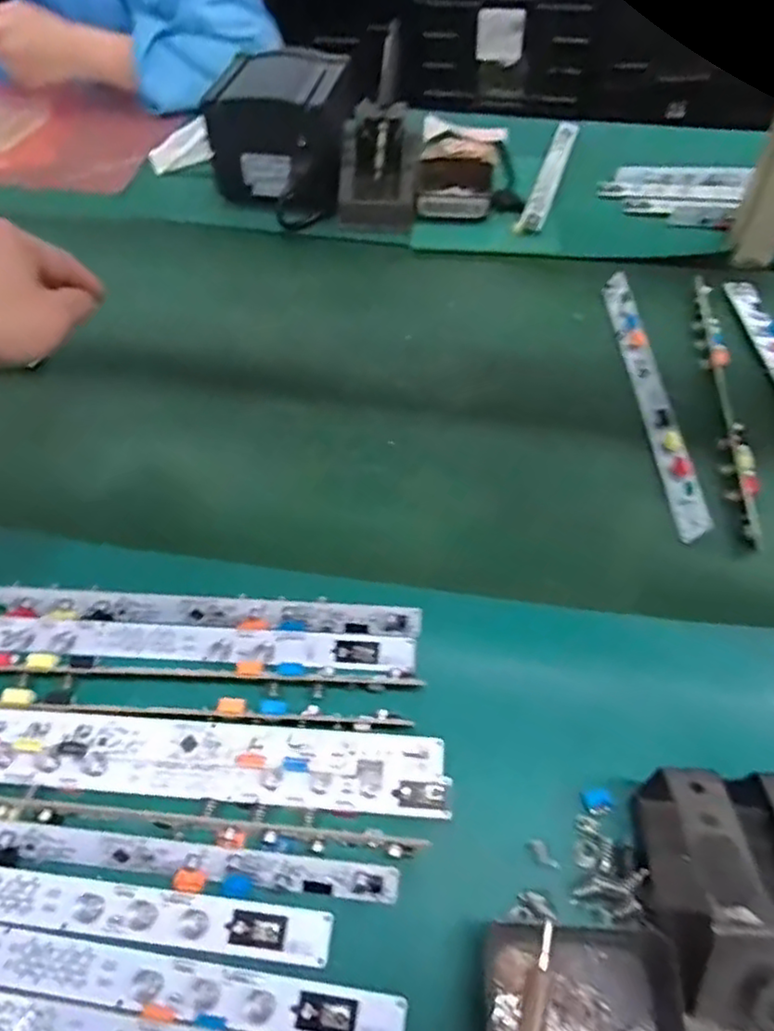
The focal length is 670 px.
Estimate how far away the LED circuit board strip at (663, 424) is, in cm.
52.4
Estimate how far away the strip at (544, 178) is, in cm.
76.0
